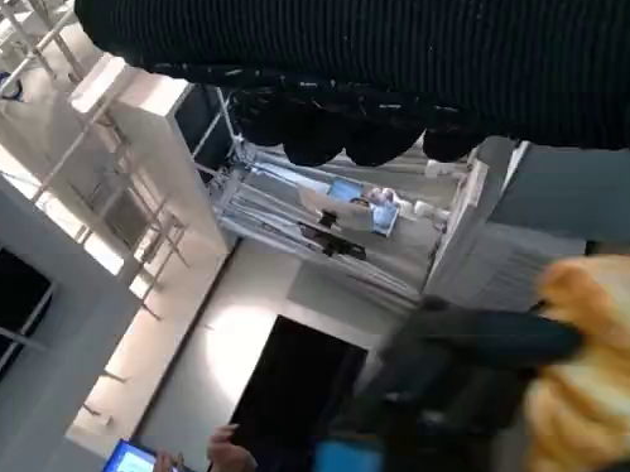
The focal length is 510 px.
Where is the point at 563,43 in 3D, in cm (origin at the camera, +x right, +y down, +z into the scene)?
(4.2, -3.2, 8.4)

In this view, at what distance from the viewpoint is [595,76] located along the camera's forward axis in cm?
8.3

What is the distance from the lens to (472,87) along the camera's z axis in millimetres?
93

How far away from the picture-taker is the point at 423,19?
91 mm

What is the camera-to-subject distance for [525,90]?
90 millimetres

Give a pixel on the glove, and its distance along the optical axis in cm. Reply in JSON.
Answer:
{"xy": [455, 24], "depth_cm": 8.9}

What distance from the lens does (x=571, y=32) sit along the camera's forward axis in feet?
0.270

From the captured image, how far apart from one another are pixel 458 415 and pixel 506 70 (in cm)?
12.0

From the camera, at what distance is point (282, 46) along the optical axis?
3.97 inches

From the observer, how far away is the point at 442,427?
0.169 m

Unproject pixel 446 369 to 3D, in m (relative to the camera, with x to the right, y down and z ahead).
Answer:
(0.043, 0.043, 0.167)

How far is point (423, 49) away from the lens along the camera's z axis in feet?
0.304

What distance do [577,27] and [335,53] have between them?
0.140 feet

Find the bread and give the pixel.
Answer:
[625,341]

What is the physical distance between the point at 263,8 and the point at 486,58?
0.145 ft
